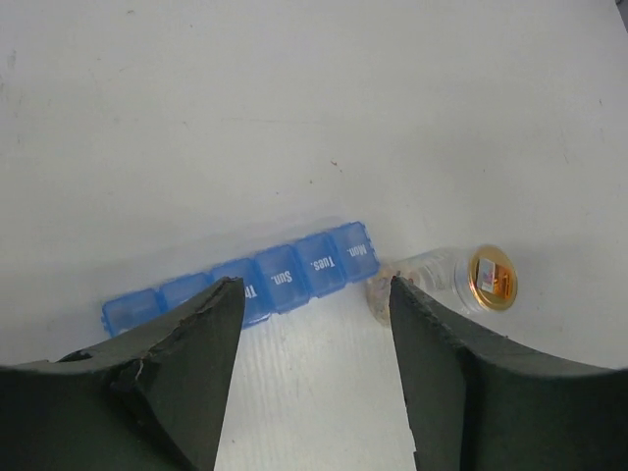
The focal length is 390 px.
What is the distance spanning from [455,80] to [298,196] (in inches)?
9.30

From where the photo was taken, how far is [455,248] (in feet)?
1.105

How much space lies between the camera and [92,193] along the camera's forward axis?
223mm

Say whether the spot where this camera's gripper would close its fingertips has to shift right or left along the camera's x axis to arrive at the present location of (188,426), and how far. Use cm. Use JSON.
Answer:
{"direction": "left", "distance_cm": 3.0}

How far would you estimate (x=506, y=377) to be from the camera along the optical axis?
57mm

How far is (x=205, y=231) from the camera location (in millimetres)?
247

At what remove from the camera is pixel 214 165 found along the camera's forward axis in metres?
0.260

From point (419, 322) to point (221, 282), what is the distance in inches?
2.66

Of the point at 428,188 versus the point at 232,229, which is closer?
the point at 232,229

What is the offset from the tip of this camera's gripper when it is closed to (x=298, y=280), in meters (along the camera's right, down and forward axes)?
(-0.010, 0.007, 0.092)

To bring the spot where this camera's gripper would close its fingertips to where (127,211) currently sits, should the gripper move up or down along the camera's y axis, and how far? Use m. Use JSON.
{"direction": "up", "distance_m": 0.035}

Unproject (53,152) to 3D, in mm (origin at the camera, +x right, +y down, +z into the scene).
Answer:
(-151, -50, 220)

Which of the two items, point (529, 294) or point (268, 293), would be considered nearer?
point (268, 293)

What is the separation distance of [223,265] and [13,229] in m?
0.112

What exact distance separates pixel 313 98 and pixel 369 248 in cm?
13.3

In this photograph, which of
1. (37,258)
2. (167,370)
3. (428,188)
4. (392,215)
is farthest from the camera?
(428,188)

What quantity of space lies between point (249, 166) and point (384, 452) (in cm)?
21.9

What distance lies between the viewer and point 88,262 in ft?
0.702

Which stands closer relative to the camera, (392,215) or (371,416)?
(371,416)

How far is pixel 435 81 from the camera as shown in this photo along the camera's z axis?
382 mm

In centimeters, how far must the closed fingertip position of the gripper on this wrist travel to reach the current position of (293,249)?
9.7

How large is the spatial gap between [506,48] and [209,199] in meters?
0.414

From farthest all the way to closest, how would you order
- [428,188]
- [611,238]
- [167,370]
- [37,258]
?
1. [611,238]
2. [428,188]
3. [37,258]
4. [167,370]

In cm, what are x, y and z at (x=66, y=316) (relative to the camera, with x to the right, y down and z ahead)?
(-13.2, 4.1, 20.3)

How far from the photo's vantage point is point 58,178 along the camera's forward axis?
0.218m

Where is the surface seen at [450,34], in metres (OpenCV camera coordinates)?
(0.148, -0.222, 0.414)

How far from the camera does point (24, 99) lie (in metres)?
0.220
